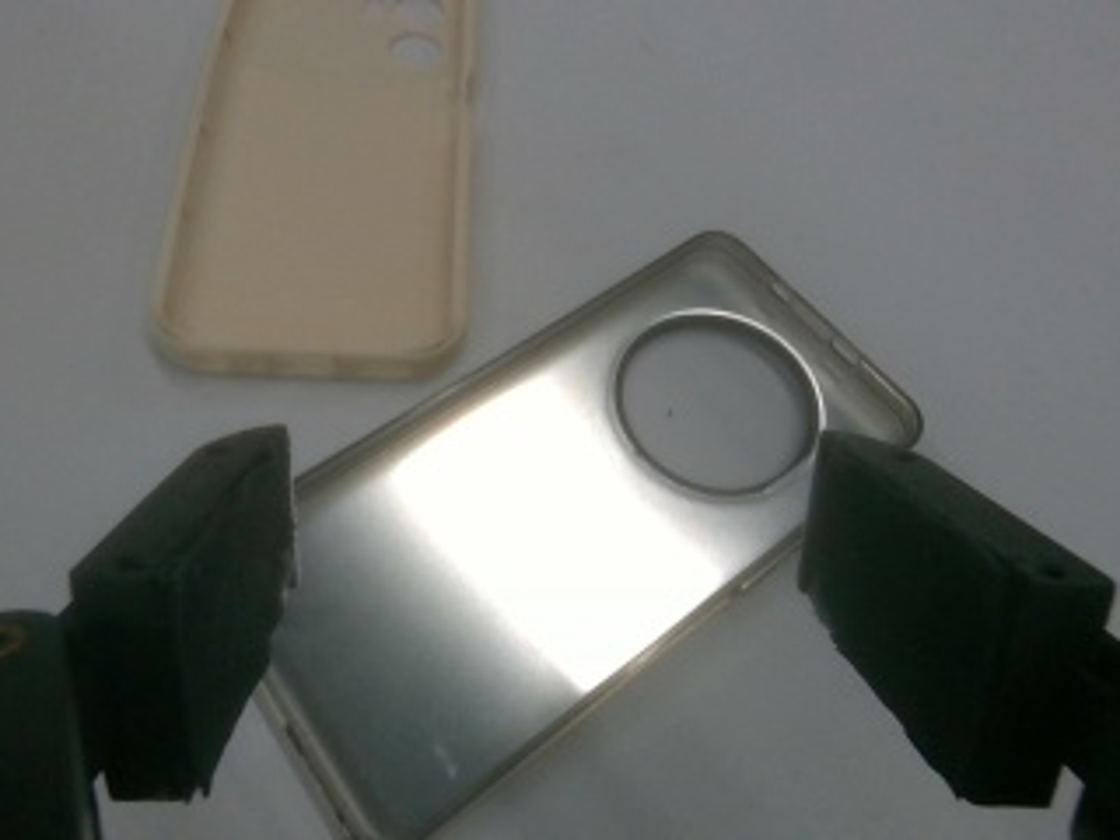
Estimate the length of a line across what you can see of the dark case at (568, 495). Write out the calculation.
Actual span ≈ 17.7 cm
Opposite edges: (276, 734), (805, 303)
Span in pixels = sqrt((805 - 276)^2 + (734 - 303)^2) = 682 px
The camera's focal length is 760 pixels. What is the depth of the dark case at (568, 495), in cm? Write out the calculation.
Distance from the camera = focal length * actual span / span in pixels = 760 * 17.7 / 682 = 19.7 cm
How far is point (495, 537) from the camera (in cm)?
17.9
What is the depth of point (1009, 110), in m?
0.263
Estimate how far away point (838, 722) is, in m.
0.164
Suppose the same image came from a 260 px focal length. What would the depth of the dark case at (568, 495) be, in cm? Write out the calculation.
Distance from the camera = focal length * actual span / span in pixels = 260 * 17.7 / 682 = 6.7 cm
